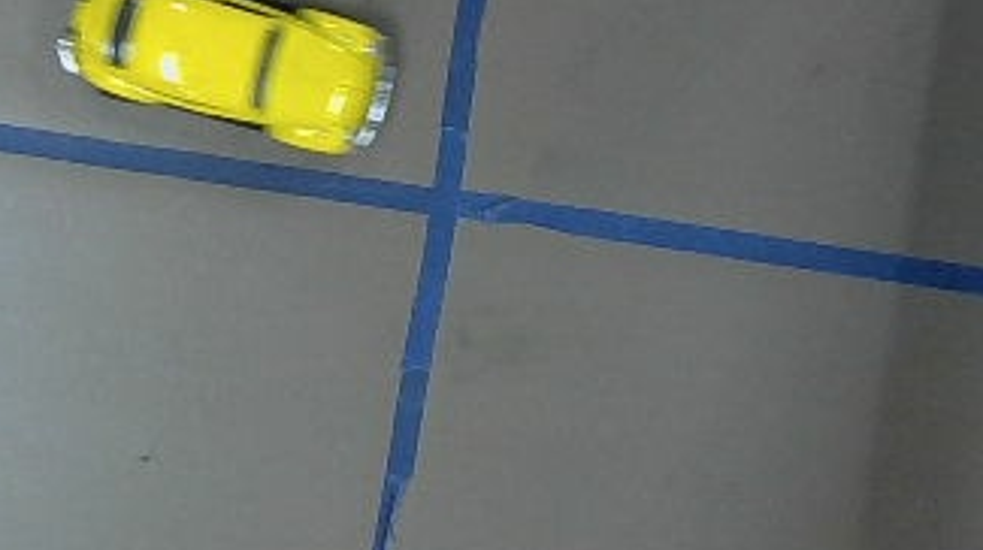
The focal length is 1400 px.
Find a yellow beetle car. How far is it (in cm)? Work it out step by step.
Position in the image: (158, 37)
Opposite edges: (74, 15), (389, 101)
Size in the image = sqrt((389 - 74)^2 + (101 - 15)^2) = 327 px
Real size: about 11.5 cm
Depth = focal length * real size / size in the image = 1400 * 11.5 / 327 = 49.2 cm
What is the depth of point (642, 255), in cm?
50.8
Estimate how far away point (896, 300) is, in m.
0.51
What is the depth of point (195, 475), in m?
0.52
